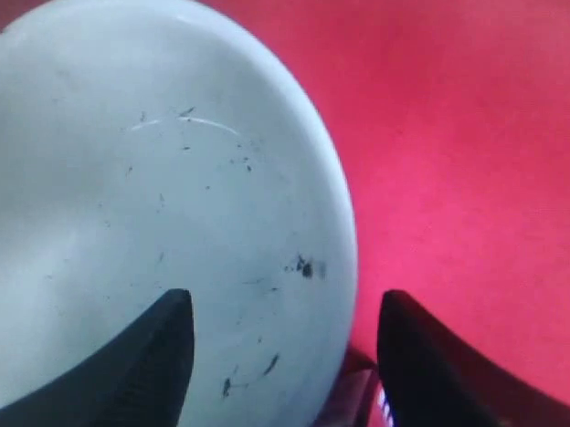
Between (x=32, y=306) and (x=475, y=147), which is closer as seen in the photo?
(x=475, y=147)

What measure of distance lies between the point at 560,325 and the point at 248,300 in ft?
0.301

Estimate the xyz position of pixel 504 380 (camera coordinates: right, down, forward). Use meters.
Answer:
(0.037, 0.028, 0.078)

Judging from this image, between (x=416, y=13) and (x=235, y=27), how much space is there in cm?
5.8

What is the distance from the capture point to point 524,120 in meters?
0.123

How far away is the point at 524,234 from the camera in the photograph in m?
0.126

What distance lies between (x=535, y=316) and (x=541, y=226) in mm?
25

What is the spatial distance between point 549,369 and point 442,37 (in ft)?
0.319

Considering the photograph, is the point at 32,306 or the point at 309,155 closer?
the point at 309,155

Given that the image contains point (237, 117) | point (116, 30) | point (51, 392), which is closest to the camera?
point (51, 392)

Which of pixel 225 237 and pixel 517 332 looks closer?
pixel 517 332

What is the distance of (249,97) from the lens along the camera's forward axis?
0.118 m

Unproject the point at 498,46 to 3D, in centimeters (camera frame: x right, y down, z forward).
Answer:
(5.8, -4.6, 12.3)

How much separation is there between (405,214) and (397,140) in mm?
22

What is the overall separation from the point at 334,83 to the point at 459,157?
0.043m

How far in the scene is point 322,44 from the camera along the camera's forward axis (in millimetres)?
137

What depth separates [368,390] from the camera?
12.9 centimetres

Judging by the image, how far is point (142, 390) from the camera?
0.270 feet

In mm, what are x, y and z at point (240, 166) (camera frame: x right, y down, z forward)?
(-15, -16, 149)

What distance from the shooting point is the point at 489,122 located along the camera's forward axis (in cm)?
12.6

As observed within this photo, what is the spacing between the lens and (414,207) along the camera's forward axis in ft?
0.439

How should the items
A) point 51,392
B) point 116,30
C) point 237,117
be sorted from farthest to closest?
point 237,117
point 116,30
point 51,392

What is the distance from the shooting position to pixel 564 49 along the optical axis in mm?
119
